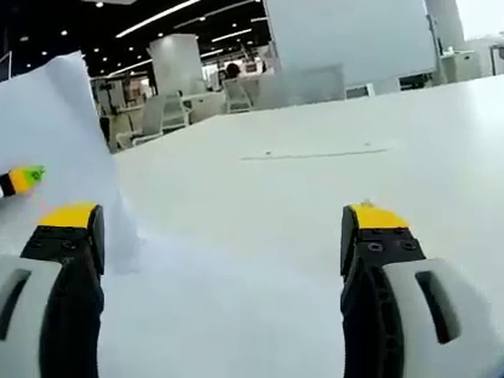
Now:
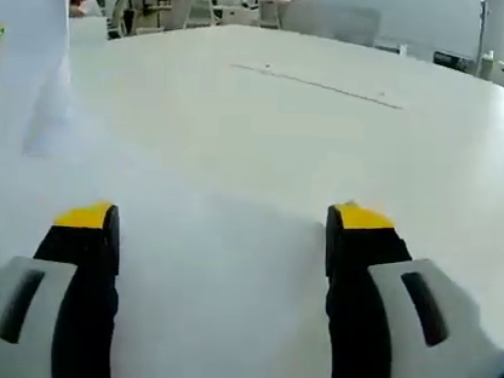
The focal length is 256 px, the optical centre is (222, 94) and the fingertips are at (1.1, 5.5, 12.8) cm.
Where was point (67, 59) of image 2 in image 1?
[119, 189]
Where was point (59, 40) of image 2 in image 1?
[106, 172]
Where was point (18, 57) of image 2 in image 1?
[68, 190]
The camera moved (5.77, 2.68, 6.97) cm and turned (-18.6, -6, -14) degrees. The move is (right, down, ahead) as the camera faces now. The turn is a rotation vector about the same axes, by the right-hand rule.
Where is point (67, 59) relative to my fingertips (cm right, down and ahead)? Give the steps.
In image 1: (119, 189)
Lens distortion: too large to triangulate
Estimated depth ~ 23.1 cm
Right of the camera ~ -16.3 cm
Down from the camera ~ -3.6 cm
Offset = (right, down, depth) - fingertips = (-16.3, -3.6, 23.1) - (1.1, 5.5, 12.8) = (-17.4, -9.1, 10.3) cm
Between the fingers? no
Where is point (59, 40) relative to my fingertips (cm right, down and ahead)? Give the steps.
In image 1: (106, 172)
Lens distortion: too large to triangulate
Estimated depth ~ 23.4 cm
Right of the camera ~ -17.7 cm
Down from the camera ~ -5.9 cm
Offset = (right, down, depth) - fingertips = (-17.7, -5.9, 23.4) - (1.1, 5.5, 12.8) = (-18.8, -11.4, 10.6) cm
Between the fingers? no
